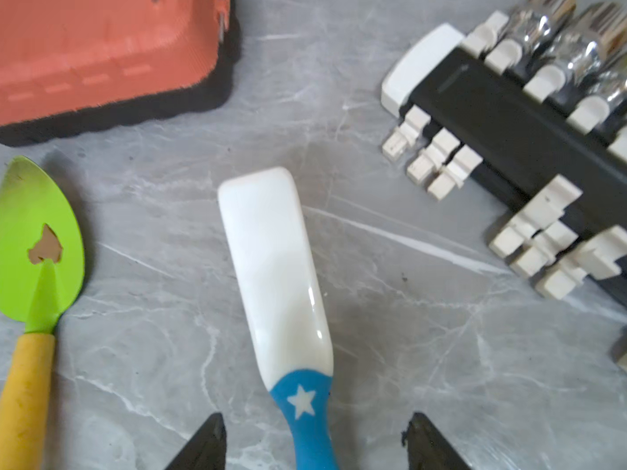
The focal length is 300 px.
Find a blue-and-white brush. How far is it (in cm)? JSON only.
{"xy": [277, 271], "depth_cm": 12.7}
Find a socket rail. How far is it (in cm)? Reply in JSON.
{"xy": [534, 129], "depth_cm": 14.5}
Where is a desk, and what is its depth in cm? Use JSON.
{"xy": [374, 271], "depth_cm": 16.2}
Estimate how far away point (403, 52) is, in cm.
18.9
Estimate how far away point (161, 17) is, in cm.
15.4
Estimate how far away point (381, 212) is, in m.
0.169
